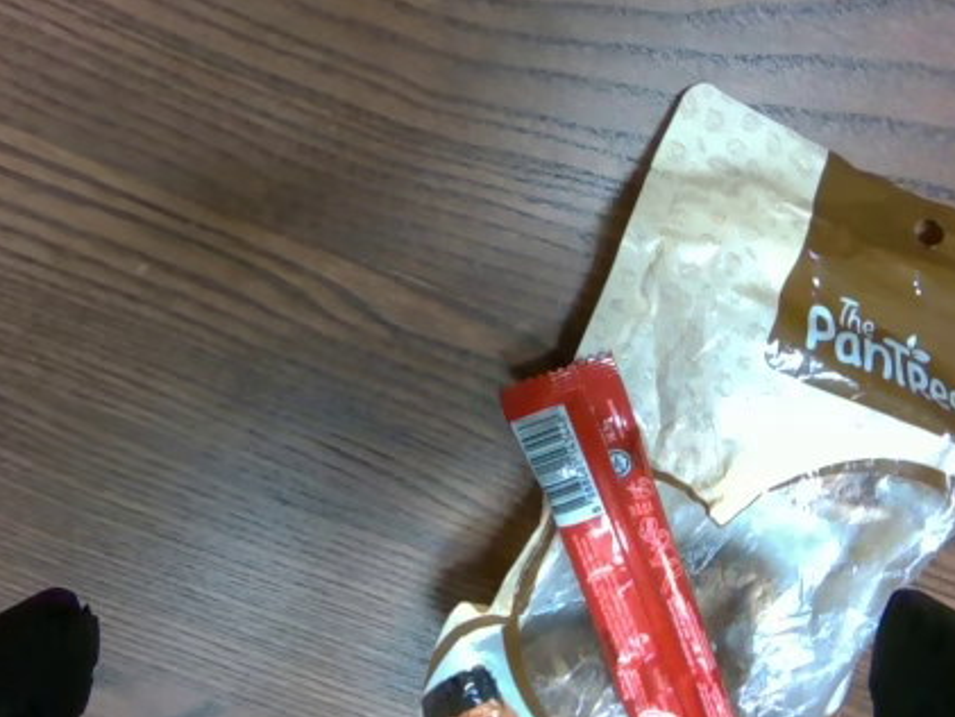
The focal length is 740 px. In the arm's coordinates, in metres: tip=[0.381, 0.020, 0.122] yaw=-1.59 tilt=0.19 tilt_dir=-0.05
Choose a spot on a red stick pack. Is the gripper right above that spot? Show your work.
Red stick pack: at (570, 414)
Spot straight below the gripper: (465, 373)
Error right in the picture ≈ 0.029 m
Error up in the picture ≈ -0.005 m
Picture right, in the arm's axes = (cos(yaw), sin(yaw)) = (cos(-1.59), sin(-1.59)) = (-0.019, -1.000)
Picture up, in the arm's axes = (-sin(yaw), cos(yaw)) = (1.000, -0.019)
Move = error right × picture right + error up × picture up = 0.029 × (-0.019, -1.000) + (-0.005) × (1.000, -0.019) = (-0.006, -0.029) m
New position = tip + move = (0.381, 0.020) + (-0.006, -0.029) = (0.375, -0.009) m
Distance to move = √((-0.006)² + (-0.029)²) = 0.030 m
Lined up (within 0.02 m)? 0.030 ≥ 0.02, so no
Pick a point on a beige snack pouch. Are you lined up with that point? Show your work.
Beige snack pouch: at (872, 357)
Spot straight below the gripper: (465, 373)
Error right in the picture ≈ 0.106 m
Error up in the picture ≈ 0.013 m
Picture right, in the arm's axes = (cos(yaw), sin(yaw)) = (cos(-1.59), sin(-1.59)) = (-0.019, -1.000)
Picture up, in the arm's axes = (-sin(yaw), cos(yaw)) = (1.000, -0.019)
Move = error right × picture right + error up × picture up = 0.106 × (-0.019, -1.000) + 0.013 × (1.000, -0.019) = (0.011, -0.106) m
New position = tip + move = (0.381, 0.020) + (0.011, -0.106) = (0.392, -0.086) m
Distance to move = √(0.011² + (-0.106)²) = 0.107 m
Lined up (within 0.02 m)? 0.107 ≥ 0.02, so no
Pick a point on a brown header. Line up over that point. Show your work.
Brown header: at (903, 298)
Spot straight below the gripper: (465, 373)
Error right in the picture ≈ 0.115 m
Error up in the picture ≈ 0.027 m
Picture right, in the arm's axes = (cos(yaw), sin(yaw)) = (cos(-1.59), sin(-1.59)) = (-0.019, -1.000)
Picture up, in the arm's axes = (-sin(yaw), cos(yaw)) = (1.000, -0.019)
Move = error right × picture right + error up × picture up = 0.115 × (-0.019, -1.000) + 0.027 × (1.000, -0.019) = (0.025, -0.116) m
New position = tip + move = (0.381, 0.020) + (0.025, -0.116) = (0.406, -0.096) m
Distance to move = √(0.025² + (-0.116)²) = 0.119 m
Lined up to begin with (within 0.02 m)? 0.119 ≥ 0.02, so no
